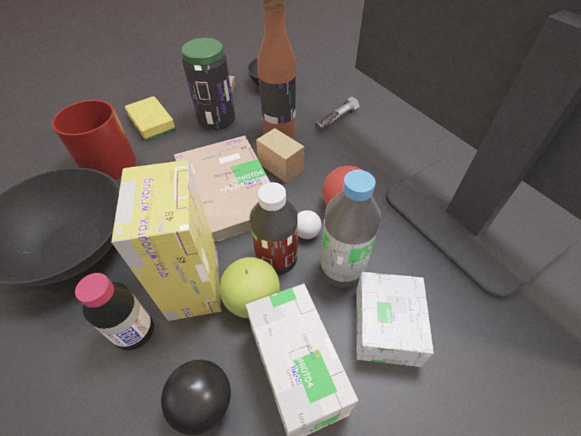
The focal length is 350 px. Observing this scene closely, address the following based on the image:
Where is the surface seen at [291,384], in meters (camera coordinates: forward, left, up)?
(0.315, -0.001, -0.149)

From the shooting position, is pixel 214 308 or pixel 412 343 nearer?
pixel 412 343

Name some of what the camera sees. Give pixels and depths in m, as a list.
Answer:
- jar (208, 83): 0.581 m
- ball (195, 397): 0.318 m
- box (392, 320): 0.379 m
- monitor (464, 97): 0.443 m

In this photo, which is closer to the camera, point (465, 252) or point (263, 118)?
point (465, 252)

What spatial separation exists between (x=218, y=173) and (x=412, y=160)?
1.078ft

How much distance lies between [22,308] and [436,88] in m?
0.607

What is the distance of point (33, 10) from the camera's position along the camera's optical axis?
1.011m

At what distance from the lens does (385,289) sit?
1.318 feet

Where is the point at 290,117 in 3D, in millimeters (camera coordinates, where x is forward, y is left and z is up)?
(607, -1, 174)

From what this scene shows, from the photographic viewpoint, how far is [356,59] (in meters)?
0.580

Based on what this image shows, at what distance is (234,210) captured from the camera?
1.661 feet

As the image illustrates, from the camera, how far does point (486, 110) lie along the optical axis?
1.398 ft

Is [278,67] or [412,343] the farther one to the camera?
[278,67]

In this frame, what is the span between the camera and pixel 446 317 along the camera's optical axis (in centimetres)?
43.1

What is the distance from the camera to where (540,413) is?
36.5cm

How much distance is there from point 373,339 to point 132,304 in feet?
0.836

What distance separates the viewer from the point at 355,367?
395 mm

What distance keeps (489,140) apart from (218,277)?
0.372 m
